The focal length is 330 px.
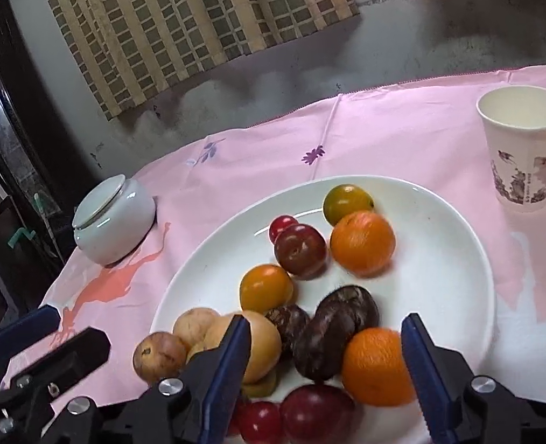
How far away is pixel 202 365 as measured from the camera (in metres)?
0.091

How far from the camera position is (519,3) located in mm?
528

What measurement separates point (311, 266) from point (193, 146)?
1.422 ft

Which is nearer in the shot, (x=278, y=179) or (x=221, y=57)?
(x=278, y=179)

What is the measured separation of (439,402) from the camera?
67 millimetres

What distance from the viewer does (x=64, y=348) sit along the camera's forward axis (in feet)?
0.375

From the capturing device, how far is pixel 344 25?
75.9 centimetres

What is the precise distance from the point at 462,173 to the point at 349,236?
13.7 cm

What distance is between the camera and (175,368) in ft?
0.652

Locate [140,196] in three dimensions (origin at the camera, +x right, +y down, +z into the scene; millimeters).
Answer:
(-192, -37, 453)

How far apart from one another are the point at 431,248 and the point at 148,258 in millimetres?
326

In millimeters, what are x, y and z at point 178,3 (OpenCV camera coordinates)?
(-274, -572, 716)

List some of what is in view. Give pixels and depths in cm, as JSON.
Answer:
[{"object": "small red tomato", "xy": [263, 424], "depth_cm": 15.6}, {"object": "white plate", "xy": [446, 231], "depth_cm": 20.6}, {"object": "paper cup", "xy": [524, 148], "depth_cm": 16.8}, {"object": "dark red plum", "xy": [319, 417], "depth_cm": 14.0}, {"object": "yellow tomato", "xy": [265, 288], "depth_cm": 23.0}]

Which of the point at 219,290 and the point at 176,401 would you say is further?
the point at 219,290

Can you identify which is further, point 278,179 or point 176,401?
point 278,179

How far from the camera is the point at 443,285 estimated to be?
0.630ft

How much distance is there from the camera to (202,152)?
0.555m
